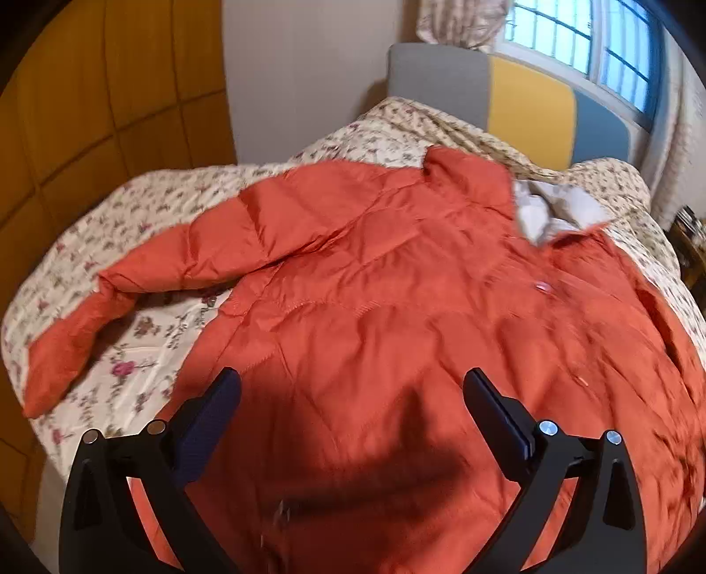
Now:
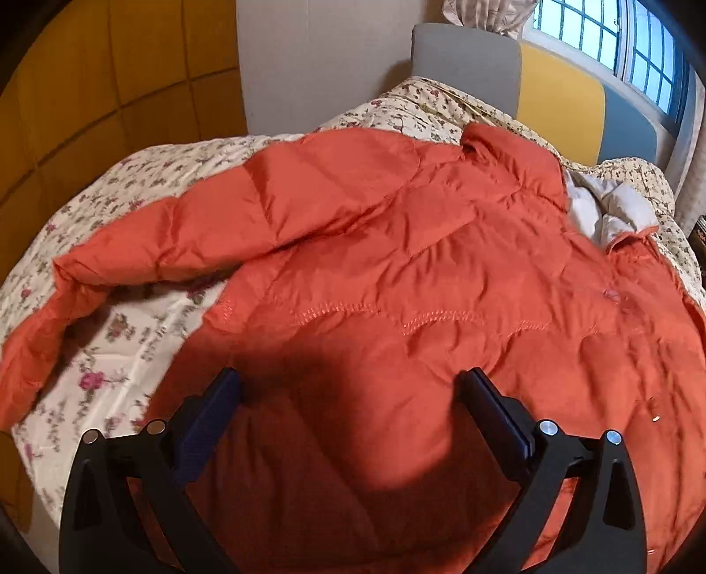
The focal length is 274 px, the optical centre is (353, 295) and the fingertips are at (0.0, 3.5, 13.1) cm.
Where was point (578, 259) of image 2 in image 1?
[512, 259]
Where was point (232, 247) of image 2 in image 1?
[237, 264]
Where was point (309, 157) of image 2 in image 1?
[291, 191]
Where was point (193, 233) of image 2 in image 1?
[209, 253]
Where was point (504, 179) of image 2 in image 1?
[454, 196]
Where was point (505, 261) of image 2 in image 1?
[434, 265]
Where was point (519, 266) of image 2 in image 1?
[445, 268]
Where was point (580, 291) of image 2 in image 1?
[503, 284]
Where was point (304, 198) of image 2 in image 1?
[287, 225]
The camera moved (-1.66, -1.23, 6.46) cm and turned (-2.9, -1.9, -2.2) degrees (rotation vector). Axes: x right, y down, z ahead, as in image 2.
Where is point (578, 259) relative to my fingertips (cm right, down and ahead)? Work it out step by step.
In image 1: (512, 259)
Lens distortion: too large to triangulate
Estimated depth ≈ 16.3 cm
Right of the camera ≈ 18.1 cm
Down from the camera ≈ -2.9 cm
Offset = (right, down, depth) - fingertips = (18.1, -2.9, 16.3) - (0.0, 3.5, 13.1) = (18.1, -6.4, 3.2) cm
Would the fingertips close on that exact spot? no
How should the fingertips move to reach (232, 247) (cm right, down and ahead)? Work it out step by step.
In image 1: (237, 264)
Lens distortion: small
Corrected for the turn = (237, 264) rotated by (2.9, 1.9, 2.2) degrees = (248, 246)
Parallax in x = 248 - 232 = 16 px
Pixels from centre = 248 - 353 = -105 px
Depth = (focal length × move right - pixels from centre × move ahead) / parallax = (274 × (-1.66) - (-105) × 6.46) / 16 = (-454.84 - (-678.3)) / 16 = 223.46 / 16 = 14.0 cm
Right of the camera ≈ -6.7 cm
Down from the camera ≈ -2.6 cm
Offset = (right, down, depth) - fingertips = (-6.7, -2.6, 14.0) - (0.0, 3.5, 13.1) = (-6.7, -6.1, 0.9) cm
Would the fingertips close on that exact spot? no
